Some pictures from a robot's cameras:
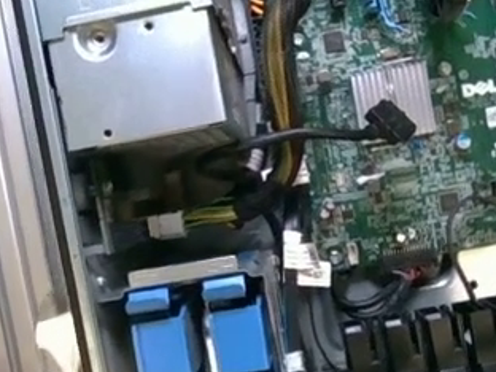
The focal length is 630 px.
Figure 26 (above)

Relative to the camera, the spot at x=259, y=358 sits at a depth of 248 mm.
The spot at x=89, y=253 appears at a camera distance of 251 mm.
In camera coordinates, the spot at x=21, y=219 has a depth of 422 mm.
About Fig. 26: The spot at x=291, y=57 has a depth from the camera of 303 mm.
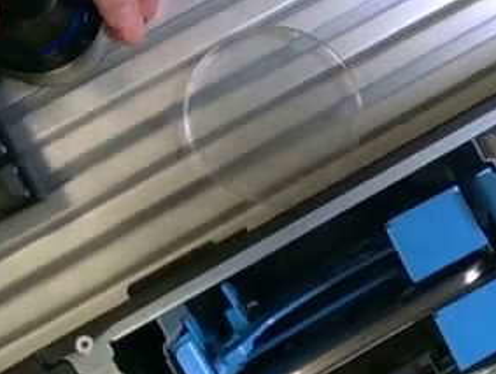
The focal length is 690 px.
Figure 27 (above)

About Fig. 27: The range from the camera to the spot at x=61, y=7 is 338 mm.
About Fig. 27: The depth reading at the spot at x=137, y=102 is 384 mm.
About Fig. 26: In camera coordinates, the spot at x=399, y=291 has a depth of 366 mm.
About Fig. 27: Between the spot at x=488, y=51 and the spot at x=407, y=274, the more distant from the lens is the spot at x=488, y=51.
